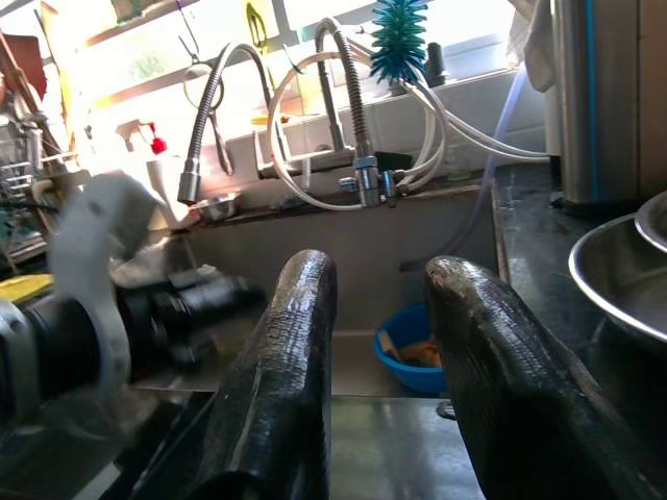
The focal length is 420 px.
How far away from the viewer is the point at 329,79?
0.597 m

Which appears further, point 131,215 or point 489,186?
point 489,186

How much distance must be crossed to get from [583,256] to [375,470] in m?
0.147

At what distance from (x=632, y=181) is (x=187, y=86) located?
0.685 m

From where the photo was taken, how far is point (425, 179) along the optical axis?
0.431m

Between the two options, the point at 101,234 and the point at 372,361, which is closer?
the point at 101,234

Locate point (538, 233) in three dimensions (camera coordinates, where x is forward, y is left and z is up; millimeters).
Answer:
(336, -171, 5)

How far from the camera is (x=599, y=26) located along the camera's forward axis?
0.295m

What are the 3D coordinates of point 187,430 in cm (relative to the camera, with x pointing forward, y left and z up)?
(21.2, 7.7, -10.0)

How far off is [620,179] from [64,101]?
899 mm

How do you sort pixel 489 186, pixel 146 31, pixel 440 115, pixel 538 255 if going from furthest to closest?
pixel 146 31 > pixel 489 186 > pixel 440 115 > pixel 538 255

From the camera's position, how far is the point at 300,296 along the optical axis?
0.250 feet

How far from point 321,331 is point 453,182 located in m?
0.530

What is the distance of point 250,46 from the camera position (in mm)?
598

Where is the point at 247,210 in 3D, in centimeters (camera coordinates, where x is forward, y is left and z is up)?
(72.7, 15.1, 5.3)

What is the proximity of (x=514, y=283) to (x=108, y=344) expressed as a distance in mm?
247

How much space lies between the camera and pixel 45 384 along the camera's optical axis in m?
0.187

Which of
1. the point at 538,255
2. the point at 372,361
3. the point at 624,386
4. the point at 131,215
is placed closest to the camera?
the point at 624,386

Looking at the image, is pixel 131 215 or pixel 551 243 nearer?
pixel 131 215

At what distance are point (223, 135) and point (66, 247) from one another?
1.873 feet

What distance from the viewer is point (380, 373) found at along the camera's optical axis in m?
0.589

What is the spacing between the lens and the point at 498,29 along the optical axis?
0.541m

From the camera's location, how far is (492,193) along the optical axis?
1.634ft
